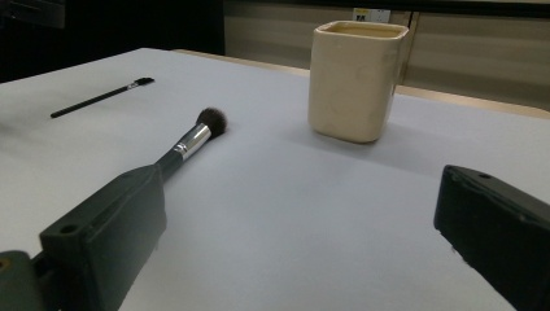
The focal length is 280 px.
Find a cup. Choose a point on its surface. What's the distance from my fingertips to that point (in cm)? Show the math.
Where the fingertips would meet: at (296, 171), depth: about 11.2 cm
Cup: at (354, 73), depth: about 26.1 cm
Ahead = object depth - fingertip depth = 26.1 - 11.2 = 14.9 cm
Right of the fingertips: about 6.6 cm
Down from the fingertips: about -8.2 cm
Distance = sqrt(ahead^2 + right^2 + down^2) = sqrt(14.9^2 + 6.6^2 + (-8.2)^2) = 18.2 cm
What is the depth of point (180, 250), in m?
0.19
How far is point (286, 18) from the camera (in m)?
1.57
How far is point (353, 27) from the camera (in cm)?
31.2
